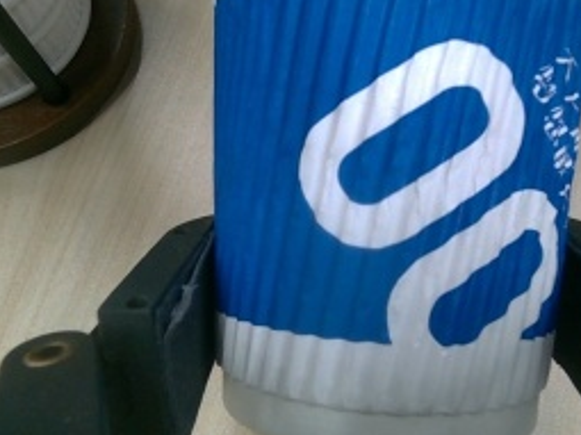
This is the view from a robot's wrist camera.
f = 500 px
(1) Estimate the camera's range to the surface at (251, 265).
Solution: Depth: 6.9 cm.
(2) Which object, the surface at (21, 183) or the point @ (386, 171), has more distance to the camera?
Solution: The surface at (21, 183), it's more distant.
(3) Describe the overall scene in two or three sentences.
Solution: A ribbed blue and white cup with large white rounded shapes on it sits between two dark gripper jaws. The surface behind it is a pale, wood-grained tabletop. Part of a round brown object with something white and a dark bar is visible in the upper left corner.
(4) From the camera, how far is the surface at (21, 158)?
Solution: About 16.9 cm from the camera.
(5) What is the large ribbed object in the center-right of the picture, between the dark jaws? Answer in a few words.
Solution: A blue and white cup
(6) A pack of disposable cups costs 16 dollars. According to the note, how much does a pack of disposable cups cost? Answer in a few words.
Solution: 16 dollars
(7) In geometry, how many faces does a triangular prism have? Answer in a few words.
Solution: Five faces
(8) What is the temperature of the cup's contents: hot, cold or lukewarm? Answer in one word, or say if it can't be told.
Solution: Unknown
